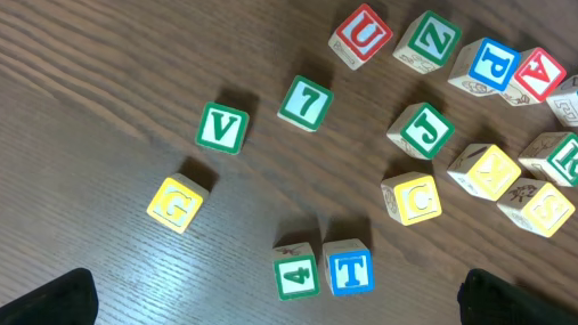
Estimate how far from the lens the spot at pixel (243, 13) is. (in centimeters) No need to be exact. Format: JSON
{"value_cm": 28}

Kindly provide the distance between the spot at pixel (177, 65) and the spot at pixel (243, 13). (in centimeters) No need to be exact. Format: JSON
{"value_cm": 6}

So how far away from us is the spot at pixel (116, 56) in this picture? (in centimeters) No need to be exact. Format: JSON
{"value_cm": 28}

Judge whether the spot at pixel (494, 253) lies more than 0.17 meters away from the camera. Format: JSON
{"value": true}

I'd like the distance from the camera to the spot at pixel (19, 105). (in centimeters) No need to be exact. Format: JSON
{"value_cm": 27}

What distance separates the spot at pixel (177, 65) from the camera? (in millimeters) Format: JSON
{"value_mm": 279}

